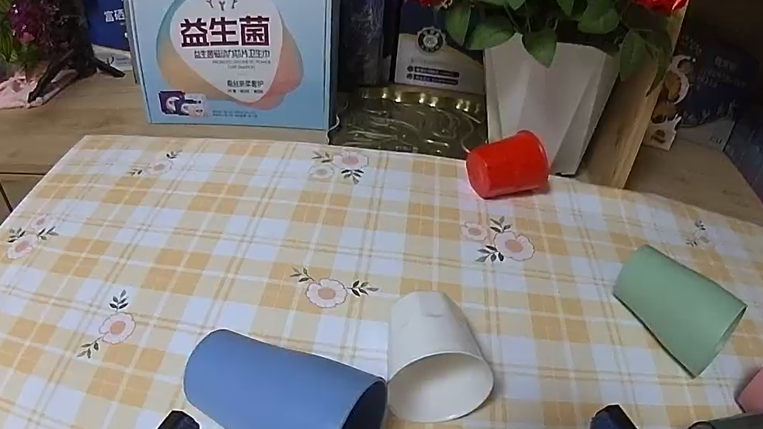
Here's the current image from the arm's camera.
Viewed upside down, would the green cup located at (688, 309) look higher in the photo than the red cup located at (510, 165)?
yes
If a crop mistakenly cut the green cup located at (688, 309) out of the photo, which half was kept, right or left?
left
If a sideways scanning beam hits the green cup located at (688, 309) after the blue cup located at (308, 411), is it travelling toward the left or right?
right
After a left-right flip of the image, is the blue cup located at (308, 411) to the left or right of the white cup located at (441, 376)?
right
